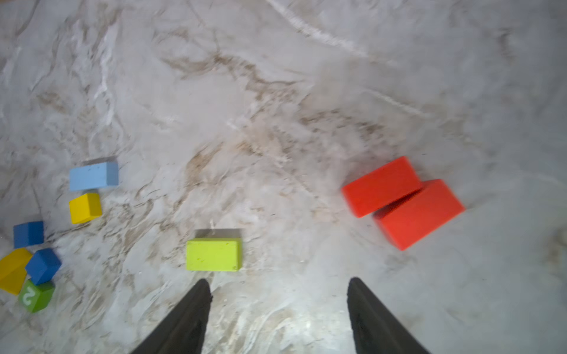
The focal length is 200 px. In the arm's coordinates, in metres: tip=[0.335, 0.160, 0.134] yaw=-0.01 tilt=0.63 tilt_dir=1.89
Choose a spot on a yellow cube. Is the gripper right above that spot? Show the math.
Yellow cube: pixel (85, 208)
Where the gripper would land: (303, 240)
Offset right in the picture ≈ -0.275 m
Offset up in the picture ≈ 0.031 m
Picture right, in the arm's axes = (cos(yaw), sin(yaw)) = (cos(-0.01), sin(-0.01)) = (1.000, -0.010)
Picture up, in the arm's axes = (-sin(yaw), cos(yaw)) = (0.010, 1.000)
Move = offset right * picture right + offset up * picture up = -0.275 * (1.000, -0.010) + 0.031 * (0.010, 1.000) = (-0.275, 0.034) m
Target = tip + move = (0.335, 0.160) + (-0.275, 0.034) = (0.060, 0.194) m
Distance to move = sqrt((-0.275)^2 + 0.034^2) = 0.277 m
Lined up (within 0.02 m)? 0.277 >= 0.02, so no
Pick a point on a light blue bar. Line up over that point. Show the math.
Light blue bar: pixel (93, 176)
Where the gripper would land: (303, 240)
Offset right in the picture ≈ -0.268 m
Offset up in the picture ≈ 0.070 m
Picture right, in the arm's axes = (cos(yaw), sin(yaw)) = (cos(-0.01), sin(-0.01)) = (1.000, -0.010)
Picture up, in the arm's axes = (-sin(yaw), cos(yaw)) = (0.010, 1.000)
Move = offset right * picture right + offset up * picture up = -0.268 * (1.000, -0.010) + 0.070 * (0.010, 1.000) = (-0.267, 0.073) m
Target = tip + move = (0.335, 0.160) + (-0.267, 0.073) = (0.068, 0.233) m
Distance to move = sqrt((-0.267)^2 + 0.073^2) = 0.277 m
Lined up already (within 0.02 m)? 0.277 >= 0.02, so no
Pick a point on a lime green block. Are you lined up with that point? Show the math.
Lime green block: pixel (213, 255)
Where the gripper would land: (303, 240)
Offset right in the picture ≈ -0.095 m
Offset up in the picture ≈ -0.014 m
Picture right, in the arm's axes = (cos(yaw), sin(yaw)) = (cos(-0.01), sin(-0.01)) = (1.000, -0.010)
Picture up, in the arm's axes = (-sin(yaw), cos(yaw)) = (0.010, 1.000)
Move = offset right * picture right + offset up * picture up = -0.095 * (1.000, -0.010) + (-0.014) * (0.010, 1.000) = (-0.095, -0.013) m
Target = tip + move = (0.335, 0.160) + (-0.095, -0.013) = (0.240, 0.147) m
Distance to move = sqrt((-0.095)^2 + (-0.013)^2) = 0.096 m
Lined up (within 0.02 m)? 0.096 >= 0.02, so no
